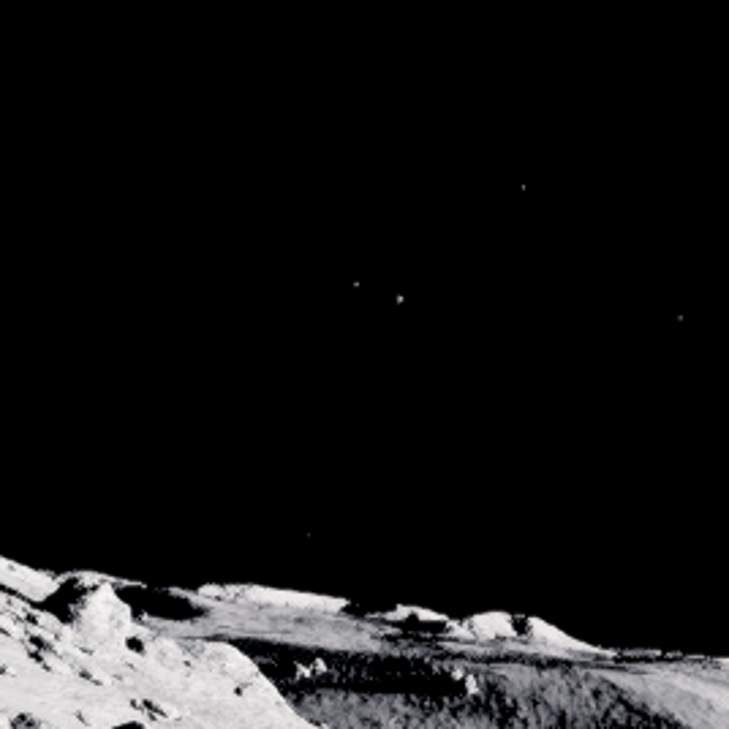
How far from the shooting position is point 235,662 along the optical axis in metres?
52.0

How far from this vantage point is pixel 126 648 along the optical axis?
37.5 metres

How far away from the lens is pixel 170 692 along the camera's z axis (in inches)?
1206

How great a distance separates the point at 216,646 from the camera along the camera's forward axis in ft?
173

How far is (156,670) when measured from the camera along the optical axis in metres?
34.8

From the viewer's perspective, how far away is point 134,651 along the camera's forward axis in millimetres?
37530

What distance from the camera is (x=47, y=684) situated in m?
21.8

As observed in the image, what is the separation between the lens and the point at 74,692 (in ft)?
73.8

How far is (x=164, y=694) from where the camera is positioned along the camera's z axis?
29419 millimetres
